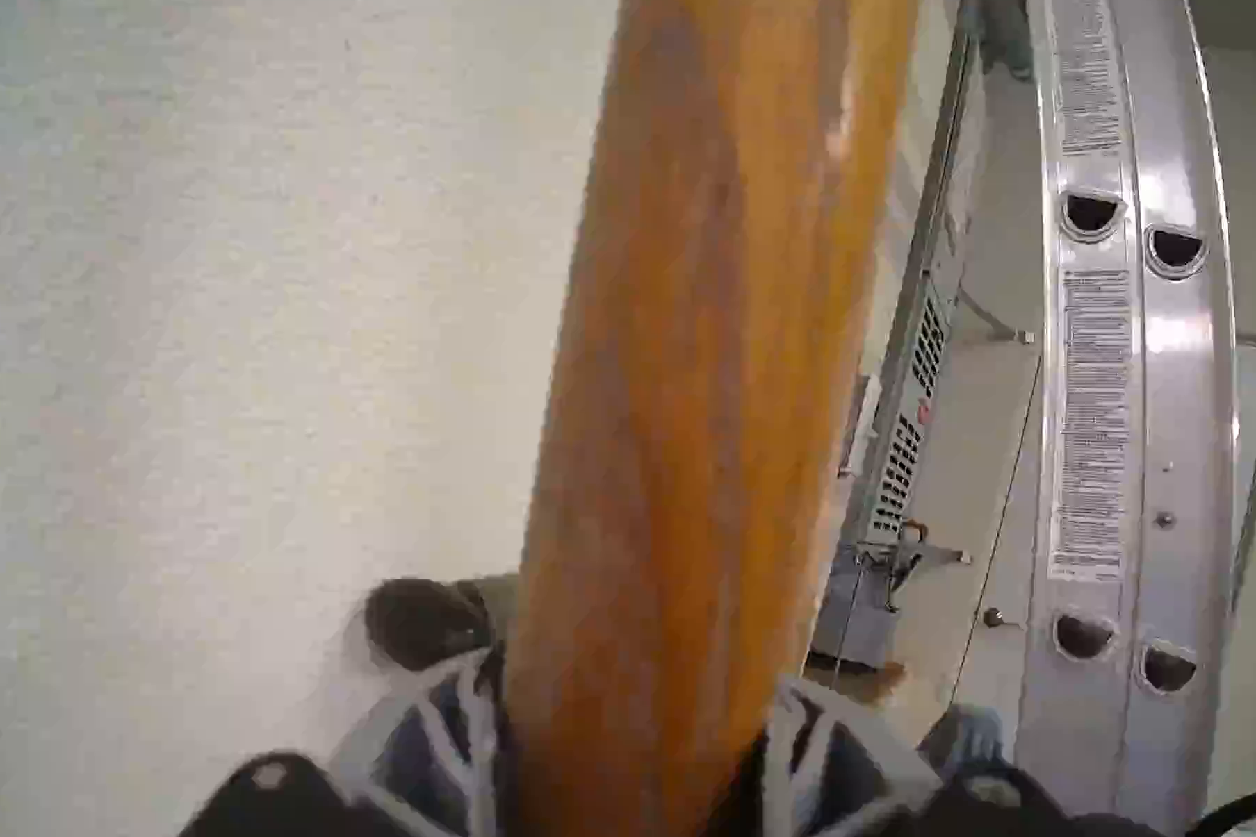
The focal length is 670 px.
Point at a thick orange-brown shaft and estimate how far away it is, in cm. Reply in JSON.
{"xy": [711, 331], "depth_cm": 7.9}
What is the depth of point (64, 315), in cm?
16.6
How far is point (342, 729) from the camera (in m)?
0.28
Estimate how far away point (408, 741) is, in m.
0.09
